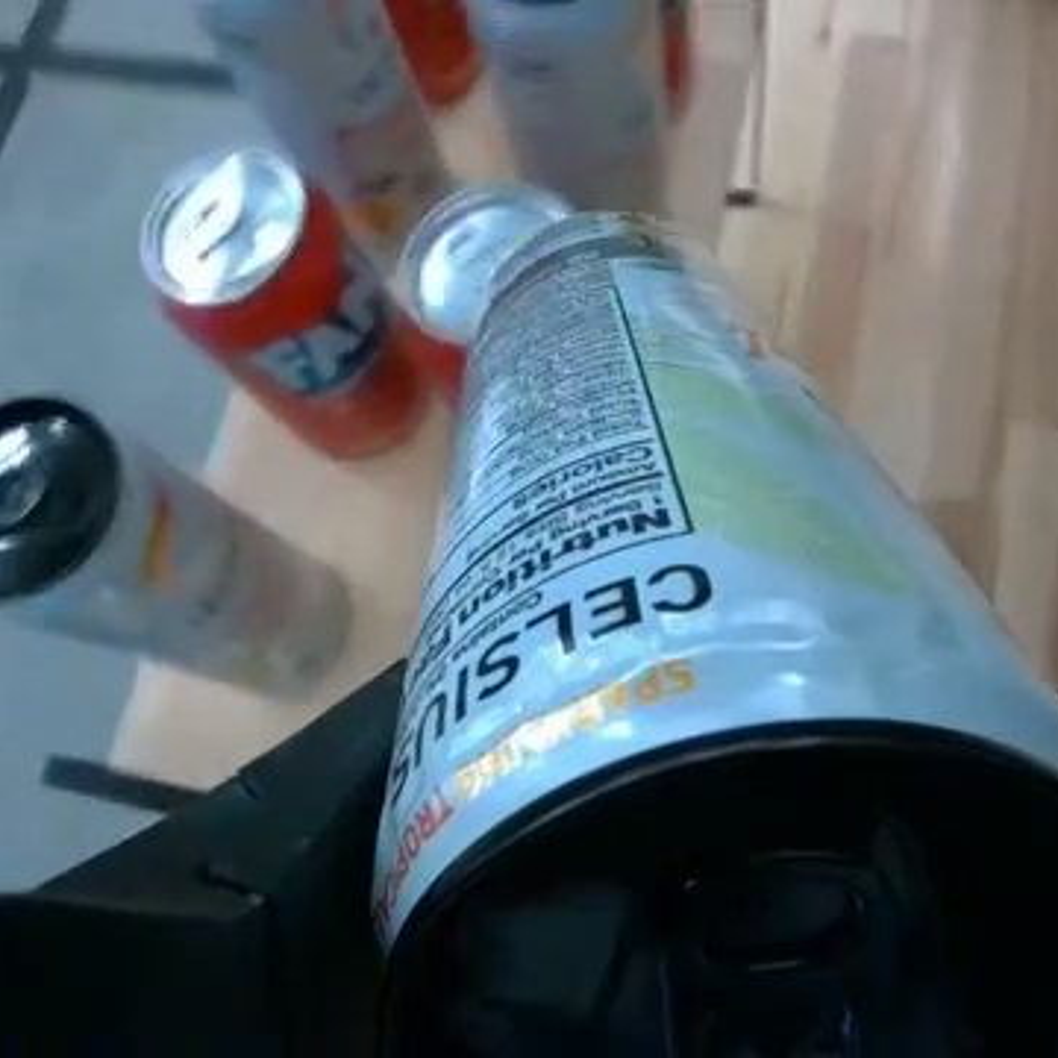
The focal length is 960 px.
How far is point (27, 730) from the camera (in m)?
1.429
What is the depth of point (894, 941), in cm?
6.6
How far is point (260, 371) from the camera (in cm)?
31.6
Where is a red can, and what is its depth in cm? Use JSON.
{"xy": [271, 292], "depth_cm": 29.0}
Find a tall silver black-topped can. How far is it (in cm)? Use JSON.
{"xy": [69, 530], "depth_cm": 23.2}
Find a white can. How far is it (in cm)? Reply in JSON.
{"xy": [571, 48], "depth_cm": 28.0}
